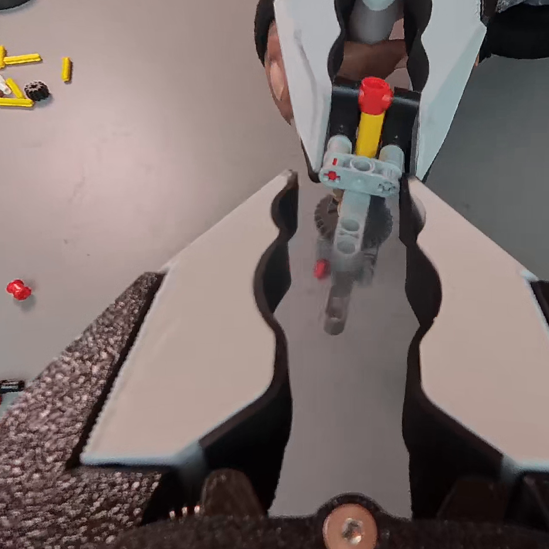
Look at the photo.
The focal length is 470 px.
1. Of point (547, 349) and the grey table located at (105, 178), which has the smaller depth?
point (547, 349)
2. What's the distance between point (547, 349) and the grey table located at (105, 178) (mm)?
265 mm
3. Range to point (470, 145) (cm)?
26.1 cm
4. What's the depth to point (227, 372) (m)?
0.079 m
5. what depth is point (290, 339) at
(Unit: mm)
222 mm
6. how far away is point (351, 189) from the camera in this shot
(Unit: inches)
5.6 in
